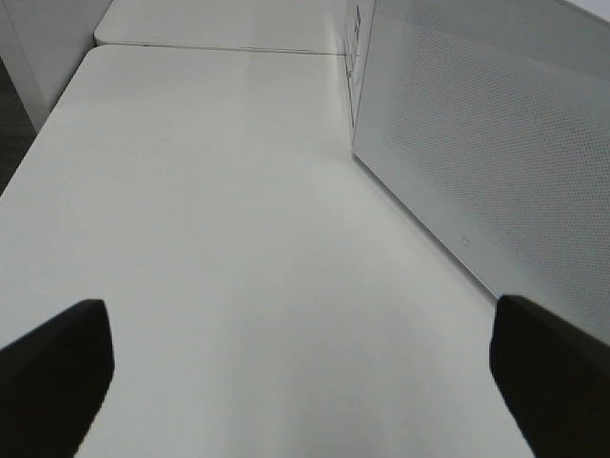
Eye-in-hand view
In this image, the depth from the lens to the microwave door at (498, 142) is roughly 12.7 inches.
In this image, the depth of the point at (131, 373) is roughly 13.4 inches.
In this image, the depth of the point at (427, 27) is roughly 13.5 inches.
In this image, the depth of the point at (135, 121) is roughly 20.7 inches.
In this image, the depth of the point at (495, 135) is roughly 12.7 inches.
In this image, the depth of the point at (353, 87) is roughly 20.1 inches.
